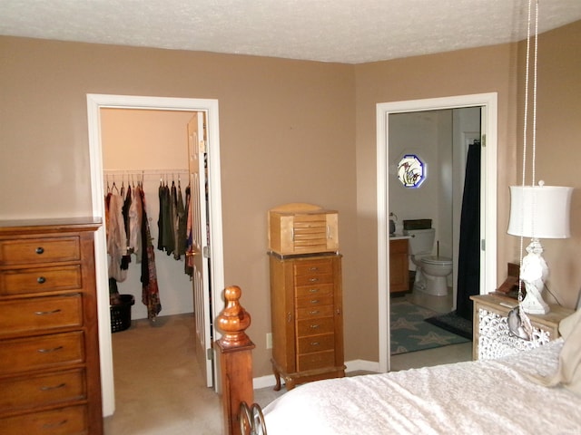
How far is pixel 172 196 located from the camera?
5.04 meters

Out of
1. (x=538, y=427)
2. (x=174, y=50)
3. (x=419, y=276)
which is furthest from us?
(x=419, y=276)

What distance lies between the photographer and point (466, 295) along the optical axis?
4.84 meters

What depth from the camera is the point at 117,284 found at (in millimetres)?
5082

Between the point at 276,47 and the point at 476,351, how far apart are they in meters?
2.35

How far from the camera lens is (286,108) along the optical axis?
3412 millimetres

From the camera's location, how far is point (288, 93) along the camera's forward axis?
3410mm

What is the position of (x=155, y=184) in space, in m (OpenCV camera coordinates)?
(-1.49, -0.37, 5.18)

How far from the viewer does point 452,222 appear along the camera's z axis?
5.71 metres

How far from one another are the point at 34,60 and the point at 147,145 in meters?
2.32

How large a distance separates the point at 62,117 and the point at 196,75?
0.89 metres

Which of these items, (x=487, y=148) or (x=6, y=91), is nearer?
(x=6, y=91)

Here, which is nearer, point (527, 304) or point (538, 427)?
point (538, 427)

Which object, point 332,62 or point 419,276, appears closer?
point 332,62

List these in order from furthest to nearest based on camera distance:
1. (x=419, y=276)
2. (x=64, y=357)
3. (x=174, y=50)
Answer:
(x=419, y=276), (x=174, y=50), (x=64, y=357)

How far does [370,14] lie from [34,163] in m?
2.15

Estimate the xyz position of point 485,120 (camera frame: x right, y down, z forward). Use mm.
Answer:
(1358, -680, 3275)

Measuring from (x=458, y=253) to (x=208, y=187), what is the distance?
3.09 m

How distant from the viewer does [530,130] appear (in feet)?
10.0

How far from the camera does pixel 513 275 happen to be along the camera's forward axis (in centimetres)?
305

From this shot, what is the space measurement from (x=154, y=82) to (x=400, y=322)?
11.0 ft

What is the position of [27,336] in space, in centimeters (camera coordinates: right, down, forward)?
(-140, 63, 249)

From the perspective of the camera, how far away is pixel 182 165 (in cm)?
527
